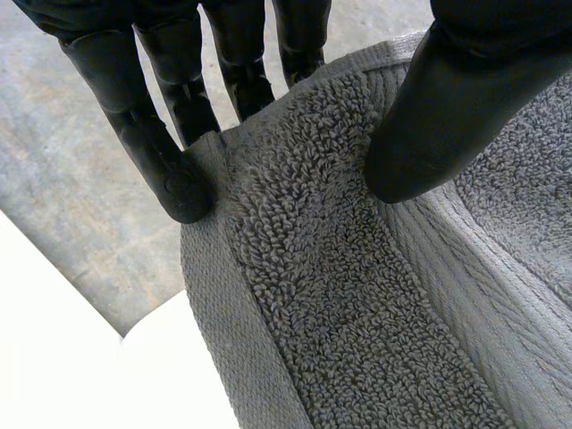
What depth would a depth sensor at the camera report for the point at 2,166 (centimeters)? No need to be exact.
Answer:
57
What depth would a depth sensor at the camera report for the point at 52,363 (centimeters)? No need to be exact.
Answer:
47
What depth would a depth sensor at the camera report for the point at 124,337 (centimeters)? No need to be exact.
Answer:
68
What depth would a depth sensor at the camera report for the point at 13,257 (centimeters)? No need to be exact.
Answer:
53
What depth would a depth sensor at the camera report for the point at 62,367 (centimeters)? No need to be exact.
Answer:
48
What depth would a depth sensor at the camera report for the point at 121,162 (centimeters)? No need to be exact.
Answer:
62
